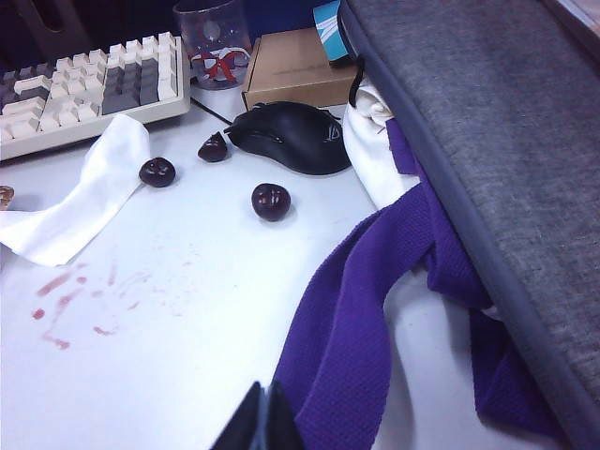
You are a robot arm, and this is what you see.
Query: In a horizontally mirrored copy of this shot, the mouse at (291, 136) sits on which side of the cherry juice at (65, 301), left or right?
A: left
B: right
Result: A
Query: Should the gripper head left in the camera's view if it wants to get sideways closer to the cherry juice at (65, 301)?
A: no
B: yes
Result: B
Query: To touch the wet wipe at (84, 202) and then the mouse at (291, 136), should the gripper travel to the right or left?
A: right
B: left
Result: A
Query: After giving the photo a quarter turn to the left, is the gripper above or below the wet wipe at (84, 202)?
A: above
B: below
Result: A
